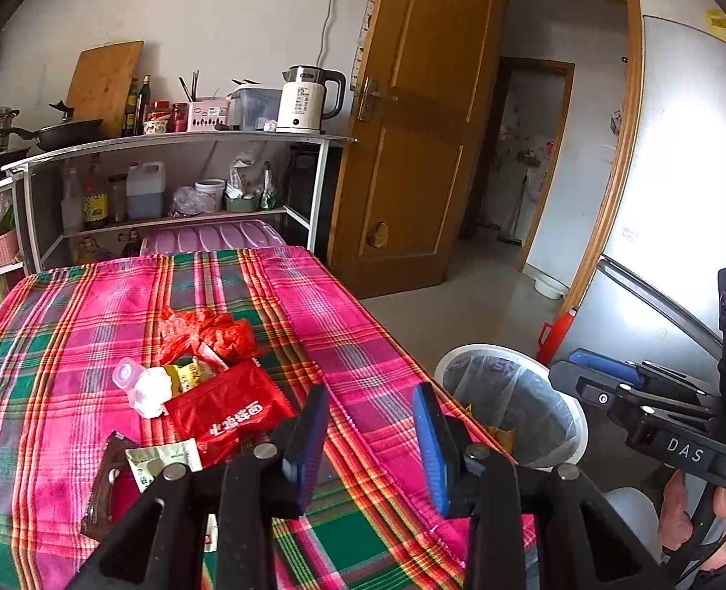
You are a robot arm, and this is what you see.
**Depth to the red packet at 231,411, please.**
Approximately 8.6 in

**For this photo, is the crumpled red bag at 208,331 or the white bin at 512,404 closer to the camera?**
The crumpled red bag

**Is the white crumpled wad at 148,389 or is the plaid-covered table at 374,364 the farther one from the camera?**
The plaid-covered table

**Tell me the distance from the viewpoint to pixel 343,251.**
Approximately 50.9 in

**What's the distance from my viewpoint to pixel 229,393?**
Approximately 8.9 in

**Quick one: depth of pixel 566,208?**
Approximately 79.0 in

